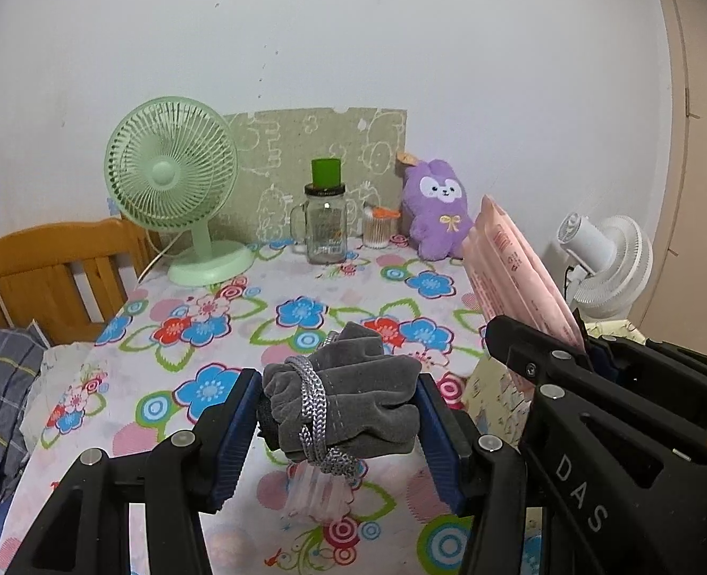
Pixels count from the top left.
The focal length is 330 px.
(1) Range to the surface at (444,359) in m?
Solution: Approximately 0.374 meters.
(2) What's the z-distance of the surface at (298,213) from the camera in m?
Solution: Approximately 0.684 meters.
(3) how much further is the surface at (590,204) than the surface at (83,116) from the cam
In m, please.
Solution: Approximately 0.316 meters.
